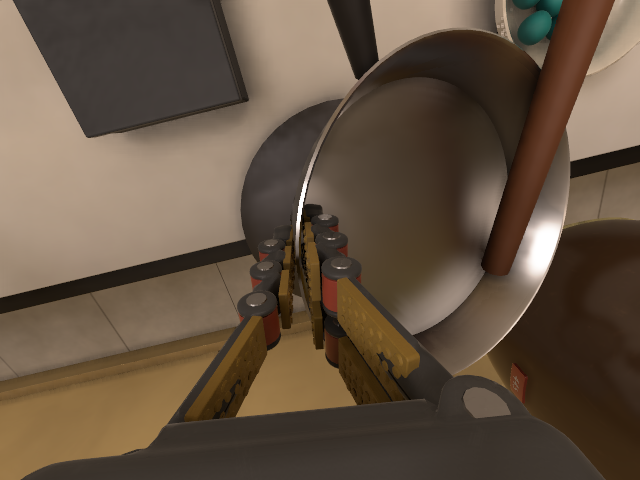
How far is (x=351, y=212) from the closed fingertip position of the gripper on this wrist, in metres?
0.05

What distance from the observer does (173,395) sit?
1172 mm

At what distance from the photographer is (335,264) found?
0.10 metres

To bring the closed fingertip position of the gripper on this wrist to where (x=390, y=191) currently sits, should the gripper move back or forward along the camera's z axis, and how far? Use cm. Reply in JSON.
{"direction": "forward", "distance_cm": 4.2}

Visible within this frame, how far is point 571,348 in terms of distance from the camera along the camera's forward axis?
34.7 centimetres

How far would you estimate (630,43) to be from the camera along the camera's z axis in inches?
11.60

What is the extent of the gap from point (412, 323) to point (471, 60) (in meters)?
0.21

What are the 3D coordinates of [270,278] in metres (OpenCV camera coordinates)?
(-0.022, 0.017, 0.122)

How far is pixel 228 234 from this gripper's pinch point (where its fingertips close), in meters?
0.26

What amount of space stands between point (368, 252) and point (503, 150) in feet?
0.52

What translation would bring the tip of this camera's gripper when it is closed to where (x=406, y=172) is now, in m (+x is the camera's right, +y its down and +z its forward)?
(0.078, -0.057, 0.044)

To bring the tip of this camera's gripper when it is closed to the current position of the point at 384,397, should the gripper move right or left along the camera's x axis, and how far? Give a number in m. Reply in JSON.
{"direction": "right", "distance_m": 0.031}

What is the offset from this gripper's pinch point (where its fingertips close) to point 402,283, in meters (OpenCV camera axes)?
(0.082, 0.032, 0.068)

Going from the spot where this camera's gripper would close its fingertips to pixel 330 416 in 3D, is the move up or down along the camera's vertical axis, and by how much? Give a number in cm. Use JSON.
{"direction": "down", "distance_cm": 2.8}

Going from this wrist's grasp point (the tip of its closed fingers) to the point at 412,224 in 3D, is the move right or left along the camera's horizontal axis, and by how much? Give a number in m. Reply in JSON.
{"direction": "right", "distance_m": 0.087}

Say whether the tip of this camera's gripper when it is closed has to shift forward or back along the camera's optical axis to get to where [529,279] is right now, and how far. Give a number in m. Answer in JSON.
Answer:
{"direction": "forward", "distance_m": 0.082}

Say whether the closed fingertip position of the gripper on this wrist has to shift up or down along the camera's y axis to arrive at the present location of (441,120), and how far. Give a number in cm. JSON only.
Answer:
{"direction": "up", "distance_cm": 9.7}

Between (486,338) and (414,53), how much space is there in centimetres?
22.9

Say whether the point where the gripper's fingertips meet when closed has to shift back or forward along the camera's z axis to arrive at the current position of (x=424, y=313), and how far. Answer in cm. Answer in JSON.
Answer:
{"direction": "forward", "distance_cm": 8.7}

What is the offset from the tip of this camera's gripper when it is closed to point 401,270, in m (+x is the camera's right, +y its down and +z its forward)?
(0.080, 0.020, 0.064)
